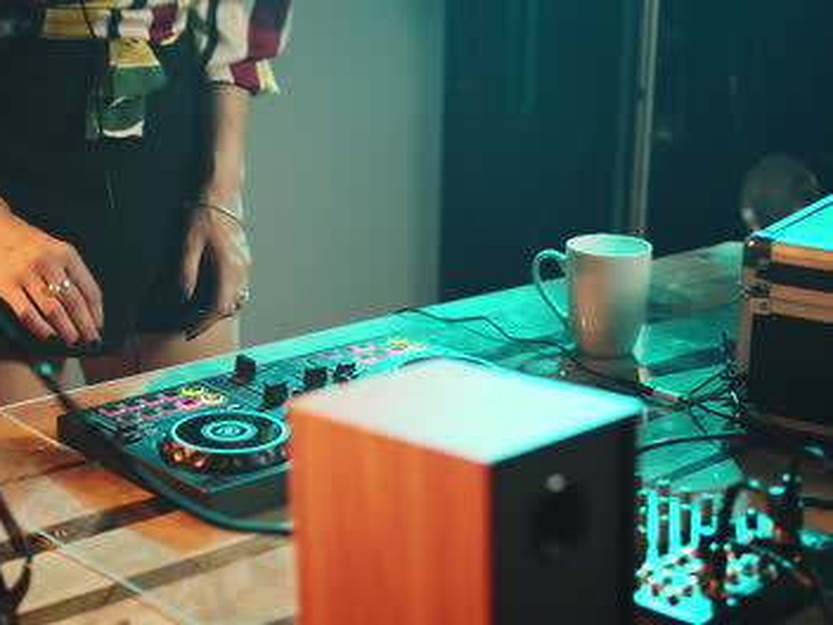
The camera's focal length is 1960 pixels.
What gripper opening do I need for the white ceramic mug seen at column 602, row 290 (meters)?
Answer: 0.11 metres
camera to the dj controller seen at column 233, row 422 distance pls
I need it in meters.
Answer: 1.75 metres
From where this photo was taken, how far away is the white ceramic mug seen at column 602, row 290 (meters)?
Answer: 2.03 metres
